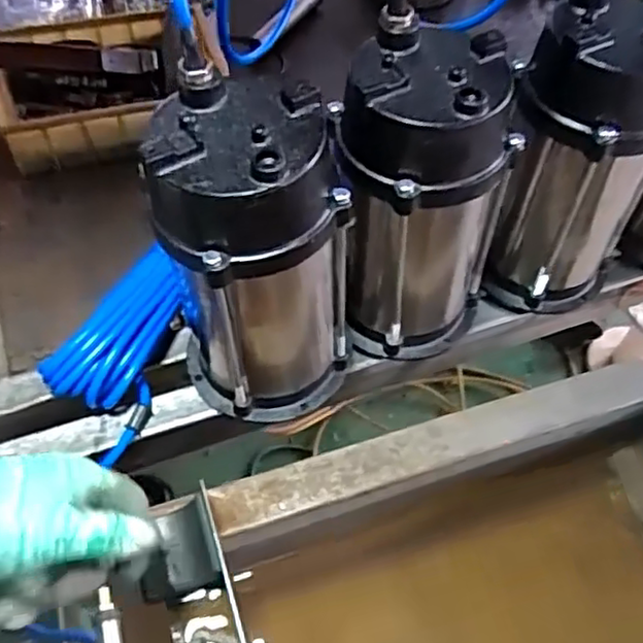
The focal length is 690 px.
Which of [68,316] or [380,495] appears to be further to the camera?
[68,316]

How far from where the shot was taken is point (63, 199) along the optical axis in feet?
2.342

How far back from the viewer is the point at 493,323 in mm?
649

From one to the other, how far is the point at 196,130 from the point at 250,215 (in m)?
0.064

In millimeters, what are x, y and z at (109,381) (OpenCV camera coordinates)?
(-174, 50, 575)

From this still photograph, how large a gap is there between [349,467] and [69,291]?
314 millimetres

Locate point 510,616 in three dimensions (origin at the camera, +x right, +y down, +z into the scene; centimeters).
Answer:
(19.5, 30.4, 70.6)

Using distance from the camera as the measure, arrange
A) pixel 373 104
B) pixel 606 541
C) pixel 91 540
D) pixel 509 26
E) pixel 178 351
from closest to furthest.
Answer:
pixel 91 540 → pixel 373 104 → pixel 178 351 → pixel 606 541 → pixel 509 26

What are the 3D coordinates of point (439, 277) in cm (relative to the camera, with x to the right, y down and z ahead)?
(10.6, -3.9, 61.7)

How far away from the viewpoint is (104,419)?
58.3cm

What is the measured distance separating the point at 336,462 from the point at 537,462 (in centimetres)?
20.0

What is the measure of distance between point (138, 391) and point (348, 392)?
0.609 ft

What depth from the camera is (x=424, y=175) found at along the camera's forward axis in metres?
0.455

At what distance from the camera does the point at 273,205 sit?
400 millimetres

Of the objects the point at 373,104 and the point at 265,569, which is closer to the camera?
the point at 373,104

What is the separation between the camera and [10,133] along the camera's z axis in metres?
0.699

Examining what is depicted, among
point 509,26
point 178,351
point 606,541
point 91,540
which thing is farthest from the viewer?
point 509,26

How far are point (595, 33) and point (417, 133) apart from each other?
0.493 feet

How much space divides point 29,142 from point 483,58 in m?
0.468

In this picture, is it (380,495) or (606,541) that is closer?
(380,495)

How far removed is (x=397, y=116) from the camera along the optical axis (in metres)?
0.441

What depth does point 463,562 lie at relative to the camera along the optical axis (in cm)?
74.0

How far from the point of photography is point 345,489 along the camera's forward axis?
55.2 cm
